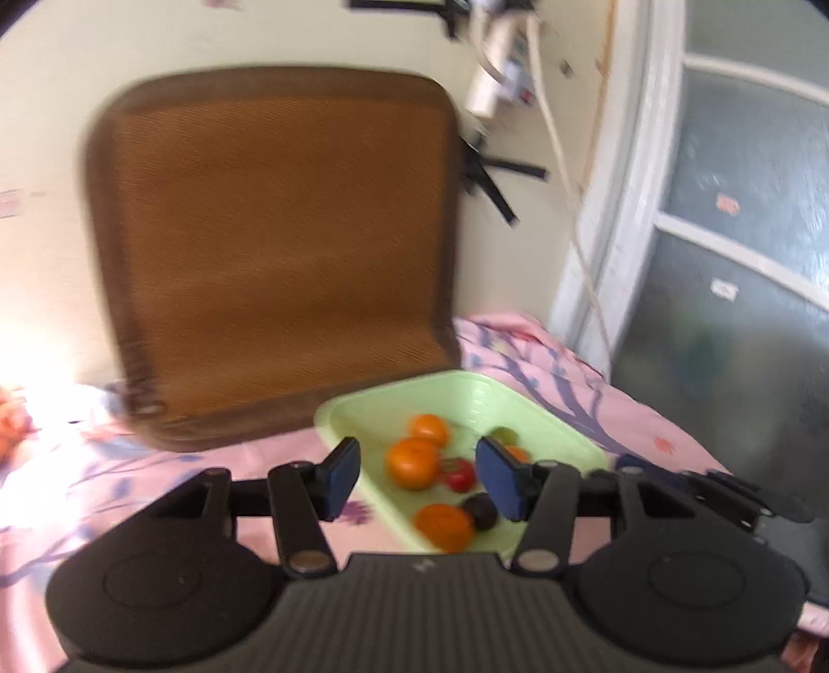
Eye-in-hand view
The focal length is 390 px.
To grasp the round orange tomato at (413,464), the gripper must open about 4.0 cm.
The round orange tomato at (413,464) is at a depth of 27.1 cm.
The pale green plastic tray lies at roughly 36.0 cm from the camera.
